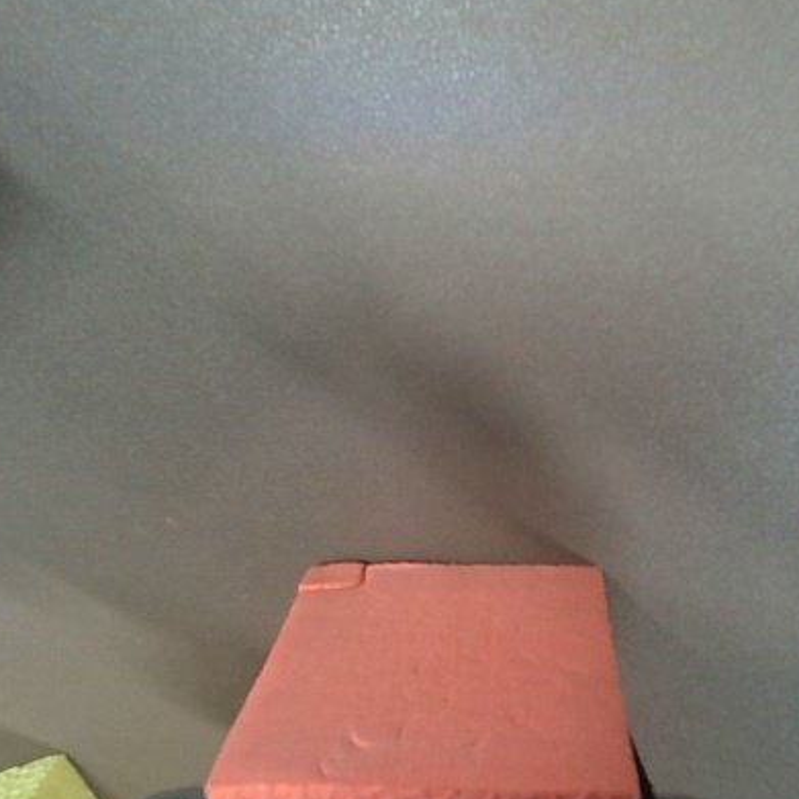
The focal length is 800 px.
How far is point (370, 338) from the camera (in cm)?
14.7
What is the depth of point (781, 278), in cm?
13.9
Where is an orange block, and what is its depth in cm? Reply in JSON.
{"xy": [424, 787], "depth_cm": 10.5}
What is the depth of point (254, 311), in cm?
14.7
